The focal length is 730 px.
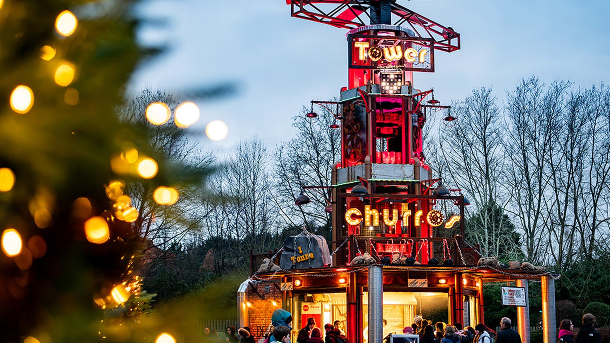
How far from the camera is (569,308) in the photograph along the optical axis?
29612 millimetres

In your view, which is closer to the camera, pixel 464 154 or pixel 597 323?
pixel 597 323

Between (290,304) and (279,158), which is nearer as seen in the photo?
(290,304)

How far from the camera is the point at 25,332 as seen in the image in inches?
54.1

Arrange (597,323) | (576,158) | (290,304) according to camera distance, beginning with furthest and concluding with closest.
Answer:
(576,158), (597,323), (290,304)

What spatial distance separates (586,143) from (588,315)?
27.1 meters

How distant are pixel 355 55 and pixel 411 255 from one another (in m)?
6.73

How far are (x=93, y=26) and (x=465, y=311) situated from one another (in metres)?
26.2

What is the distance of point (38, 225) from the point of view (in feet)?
4.76

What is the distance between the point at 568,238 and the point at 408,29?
17296 mm

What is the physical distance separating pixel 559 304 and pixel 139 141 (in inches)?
1224

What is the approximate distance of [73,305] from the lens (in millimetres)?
1401

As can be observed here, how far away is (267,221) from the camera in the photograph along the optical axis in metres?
39.5

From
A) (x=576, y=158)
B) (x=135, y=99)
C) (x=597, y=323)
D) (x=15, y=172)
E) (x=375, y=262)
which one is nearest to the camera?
(x=15, y=172)

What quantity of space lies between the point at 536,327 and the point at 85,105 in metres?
32.8

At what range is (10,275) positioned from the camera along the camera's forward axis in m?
1.38

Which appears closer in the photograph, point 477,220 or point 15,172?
point 15,172

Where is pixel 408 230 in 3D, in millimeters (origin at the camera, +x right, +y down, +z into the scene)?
(3188, 1800, 22508)

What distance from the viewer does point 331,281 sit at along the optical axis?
20811mm

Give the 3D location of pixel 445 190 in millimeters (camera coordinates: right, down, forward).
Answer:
(3959, 535, 20652)

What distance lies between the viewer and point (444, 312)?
2650cm

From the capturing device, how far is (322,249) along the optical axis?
788 inches

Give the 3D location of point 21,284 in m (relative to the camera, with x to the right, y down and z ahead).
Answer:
(-0.55, 0.22, 1.40)
